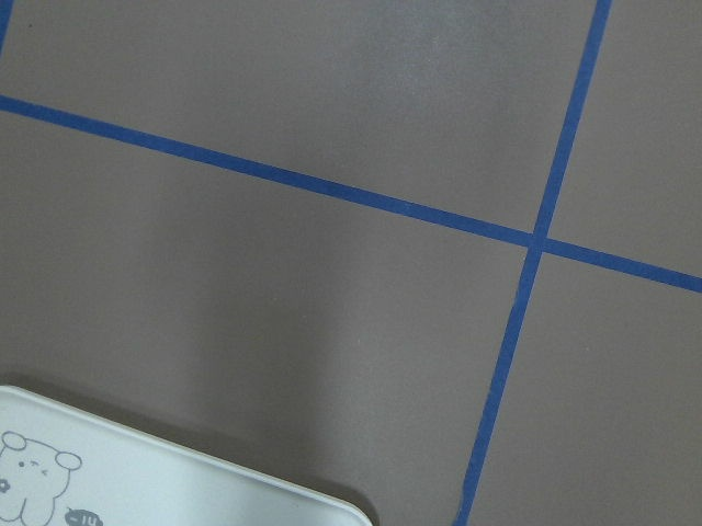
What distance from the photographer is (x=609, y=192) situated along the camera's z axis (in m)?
0.347

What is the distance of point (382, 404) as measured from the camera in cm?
35.6

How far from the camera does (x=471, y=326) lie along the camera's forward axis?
35.3 cm

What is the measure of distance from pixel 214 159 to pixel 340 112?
0.307ft

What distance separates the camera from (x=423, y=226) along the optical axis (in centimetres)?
35.1

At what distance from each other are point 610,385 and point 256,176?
286mm

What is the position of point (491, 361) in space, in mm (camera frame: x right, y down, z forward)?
(98, 70, 353)

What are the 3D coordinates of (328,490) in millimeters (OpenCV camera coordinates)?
(-16, 163, 358)

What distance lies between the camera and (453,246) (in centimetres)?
35.1

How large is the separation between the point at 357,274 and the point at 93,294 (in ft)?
0.612

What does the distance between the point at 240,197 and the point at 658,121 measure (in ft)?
0.959

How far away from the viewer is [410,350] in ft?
1.161

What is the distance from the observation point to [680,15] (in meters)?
0.343

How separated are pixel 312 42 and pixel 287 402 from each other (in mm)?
252

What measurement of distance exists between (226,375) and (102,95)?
0.703ft

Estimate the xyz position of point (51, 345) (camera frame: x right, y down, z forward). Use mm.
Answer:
(-214, 60, 359)

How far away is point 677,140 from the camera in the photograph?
1.133ft

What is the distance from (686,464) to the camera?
1.157 feet
